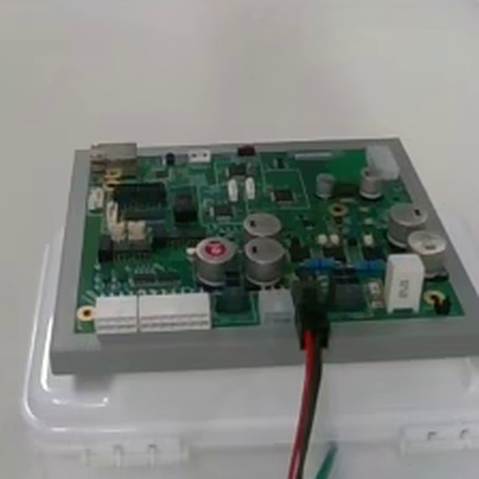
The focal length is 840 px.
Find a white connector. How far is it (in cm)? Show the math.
Position in the image: (195, 306)
Endpoints: (137, 312), (210, 312)
Size in the image = 210 - 137 = 73 px
Real size ≈ 3.2 cm
Distance = focal length * real size / size in the image = 840 * 3.2 / 73 = 36.8 cm
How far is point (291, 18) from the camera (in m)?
1.040
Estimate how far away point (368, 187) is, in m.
0.453
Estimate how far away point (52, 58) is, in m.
0.940
